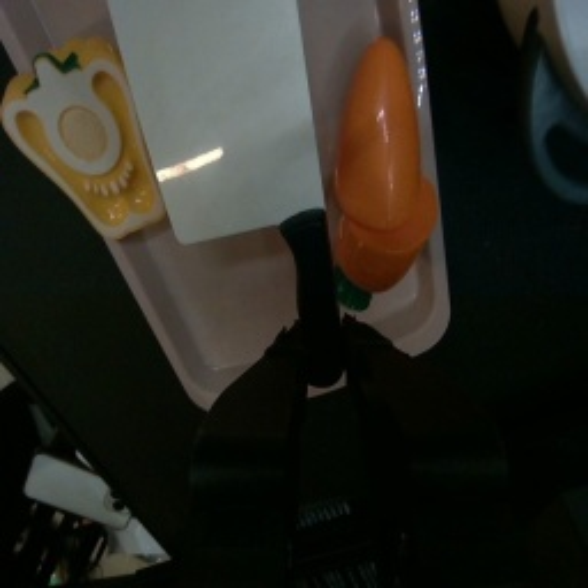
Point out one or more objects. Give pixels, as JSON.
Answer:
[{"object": "black handle", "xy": [306, 279]}, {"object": "cleaver", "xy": [214, 104]}, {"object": "orange carrot", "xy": [380, 164]}, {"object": "pink tray", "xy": [173, 311]}]

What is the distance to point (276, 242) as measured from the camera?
0.566ft
